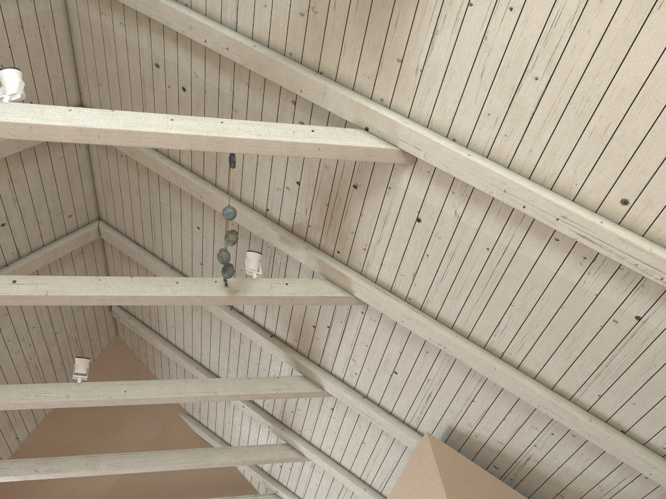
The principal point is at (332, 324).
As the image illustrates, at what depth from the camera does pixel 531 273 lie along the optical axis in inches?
64.0

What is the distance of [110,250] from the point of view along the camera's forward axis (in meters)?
2.95

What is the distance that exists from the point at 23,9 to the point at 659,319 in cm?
225

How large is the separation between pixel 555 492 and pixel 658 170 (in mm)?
1242

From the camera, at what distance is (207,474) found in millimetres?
3571

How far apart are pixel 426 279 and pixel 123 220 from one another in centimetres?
159

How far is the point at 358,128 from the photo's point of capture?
5.51 feet

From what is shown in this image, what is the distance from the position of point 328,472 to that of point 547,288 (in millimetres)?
1644

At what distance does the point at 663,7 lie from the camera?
1.12 m

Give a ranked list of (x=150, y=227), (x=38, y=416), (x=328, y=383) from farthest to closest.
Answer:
(x=38, y=416), (x=150, y=227), (x=328, y=383)

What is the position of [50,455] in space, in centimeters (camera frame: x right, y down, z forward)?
(-166, 77, 336)

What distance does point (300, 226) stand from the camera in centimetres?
205

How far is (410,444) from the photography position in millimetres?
2353

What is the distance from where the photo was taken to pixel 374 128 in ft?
5.25

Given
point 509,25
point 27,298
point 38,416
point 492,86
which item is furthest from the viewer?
point 38,416

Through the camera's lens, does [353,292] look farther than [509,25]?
Yes

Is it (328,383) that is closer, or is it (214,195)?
(214,195)

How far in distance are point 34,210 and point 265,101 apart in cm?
128

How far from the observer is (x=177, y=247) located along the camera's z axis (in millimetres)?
2576

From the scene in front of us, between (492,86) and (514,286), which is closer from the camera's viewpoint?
(492,86)

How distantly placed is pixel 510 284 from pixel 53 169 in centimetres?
196

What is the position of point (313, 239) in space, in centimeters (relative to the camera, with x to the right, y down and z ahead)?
(-7, -30, 205)

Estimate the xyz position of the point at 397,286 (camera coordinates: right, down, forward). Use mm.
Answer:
(220, -126, 1949)
